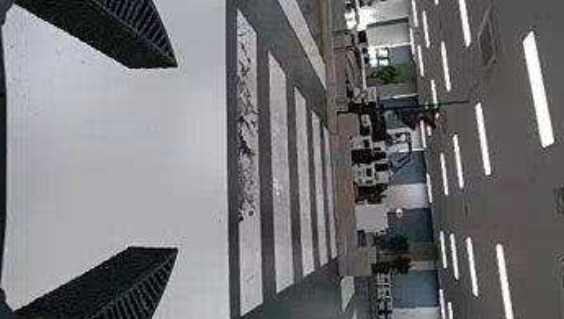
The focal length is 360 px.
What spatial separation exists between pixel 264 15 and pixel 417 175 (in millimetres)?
11772

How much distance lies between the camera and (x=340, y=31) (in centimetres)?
737.9

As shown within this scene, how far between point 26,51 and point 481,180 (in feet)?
23.50

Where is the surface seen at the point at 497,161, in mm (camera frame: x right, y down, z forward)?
(3344, 26, 5281)

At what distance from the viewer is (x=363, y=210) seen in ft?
28.00

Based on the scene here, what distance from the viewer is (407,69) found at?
12.54 m

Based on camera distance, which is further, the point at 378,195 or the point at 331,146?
the point at 378,195

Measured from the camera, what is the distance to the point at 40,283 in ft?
0.98

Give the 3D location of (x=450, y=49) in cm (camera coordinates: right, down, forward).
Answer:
(378.3, -246.2, 769.6)

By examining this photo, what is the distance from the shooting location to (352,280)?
25.837 ft

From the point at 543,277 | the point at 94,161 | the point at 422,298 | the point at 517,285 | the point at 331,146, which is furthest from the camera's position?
the point at 422,298

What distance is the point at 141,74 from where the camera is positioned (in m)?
0.44

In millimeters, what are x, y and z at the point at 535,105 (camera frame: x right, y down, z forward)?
(2787, -594, 3709)

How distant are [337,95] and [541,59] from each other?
3.98m

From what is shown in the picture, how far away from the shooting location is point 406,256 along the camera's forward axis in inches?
520.96

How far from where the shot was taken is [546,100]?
349.2cm

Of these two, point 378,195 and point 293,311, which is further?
point 378,195

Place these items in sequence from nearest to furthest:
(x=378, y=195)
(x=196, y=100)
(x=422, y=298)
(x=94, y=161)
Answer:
(x=94, y=161) → (x=196, y=100) → (x=378, y=195) → (x=422, y=298)

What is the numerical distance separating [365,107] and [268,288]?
6671 millimetres

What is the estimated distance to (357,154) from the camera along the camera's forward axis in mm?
9237

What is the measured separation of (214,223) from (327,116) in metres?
6.09

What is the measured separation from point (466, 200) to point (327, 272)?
413.7 cm

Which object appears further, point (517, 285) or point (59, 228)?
point (517, 285)
